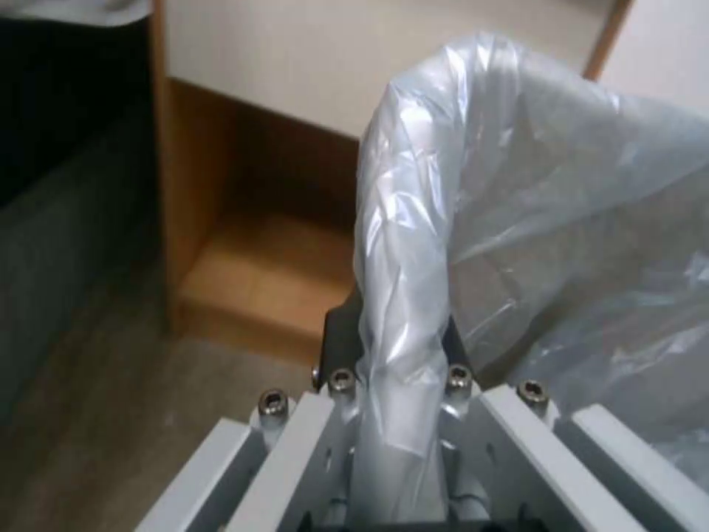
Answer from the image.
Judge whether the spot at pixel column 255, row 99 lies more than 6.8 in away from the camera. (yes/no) Yes.
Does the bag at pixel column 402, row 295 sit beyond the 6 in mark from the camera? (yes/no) No.
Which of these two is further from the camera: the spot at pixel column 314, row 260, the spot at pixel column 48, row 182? The spot at pixel column 314, row 260.
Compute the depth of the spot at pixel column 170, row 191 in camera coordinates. About 15.6 in.
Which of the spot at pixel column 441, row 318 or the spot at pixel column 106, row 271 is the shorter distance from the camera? The spot at pixel column 441, row 318.
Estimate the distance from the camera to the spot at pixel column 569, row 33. About 11.8 in.
